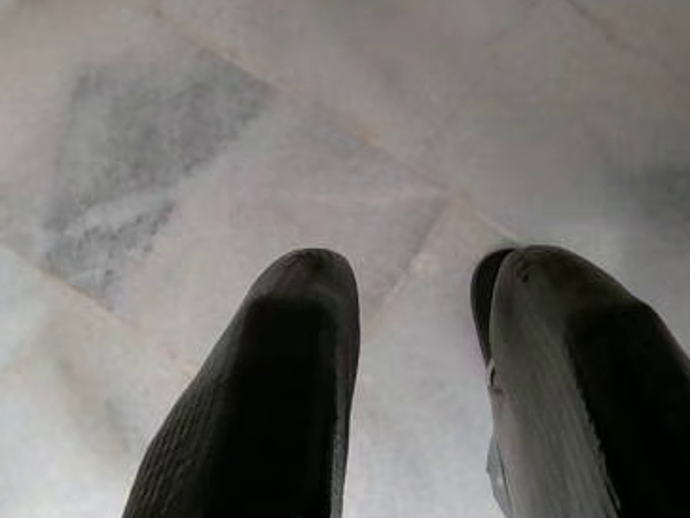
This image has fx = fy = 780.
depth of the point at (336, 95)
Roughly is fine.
0.67 meters.
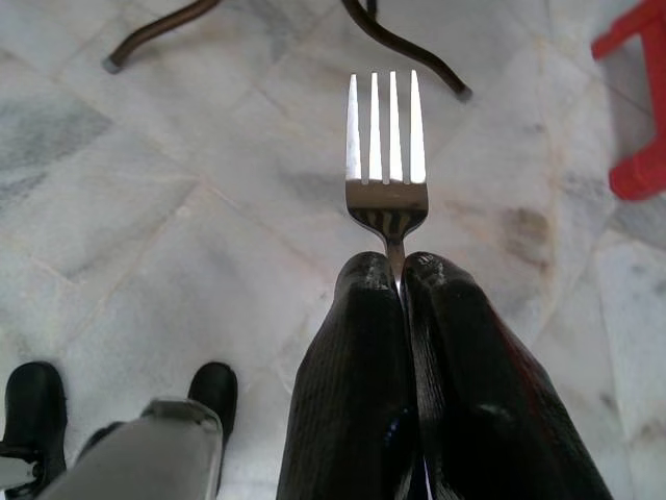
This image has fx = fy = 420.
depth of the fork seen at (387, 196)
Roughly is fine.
0.12 meters.
